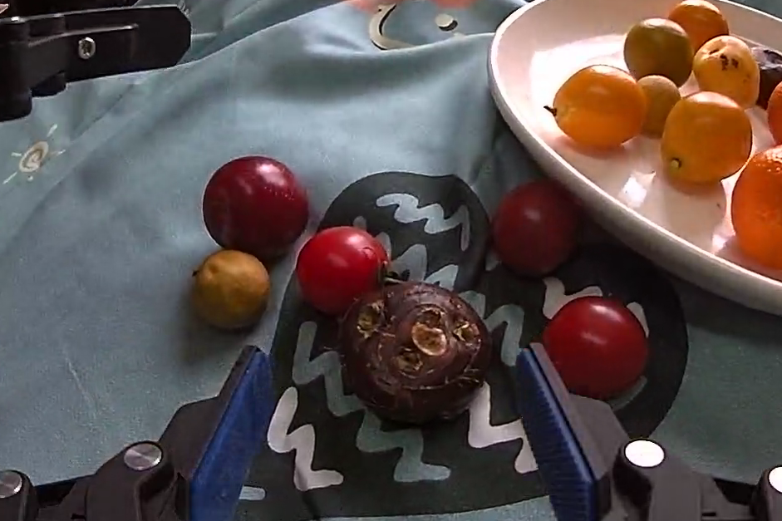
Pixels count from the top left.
In reality, the larger of the small yellow-brown fruit near x=231, y=288 and the dark brown knobbly fruit near x=416, y=353 is the dark brown knobbly fruit.
In the image, the dark brown knobbly fruit near x=416, y=353 is, relative to the white oval plate near x=558, y=37, on the left.
Carrying the small yellow-brown fruit near x=231, y=288 to the dark brown knobbly fruit near x=416, y=353 means a horizontal move to the right in the frame.
To reach the dark red plum near x=256, y=205, the dark brown knobbly fruit near x=416, y=353 would have to move horizontally in the image, toward the left.
the depth move for the small yellow-brown fruit near x=231, y=288 to reach the white oval plate near x=558, y=37, relative to the camera, is farther
Pushing the white oval plate near x=558, y=37 to the dark brown knobbly fruit near x=416, y=353 moves it, in depth from the camera, closer
Distance to the camera of the white oval plate near x=558, y=37, compared with the dark red plum near x=256, y=205: farther.
For the white oval plate near x=558, y=37 versus the dark red plum near x=256, y=205 in the camera frame, the vertical direction is up.
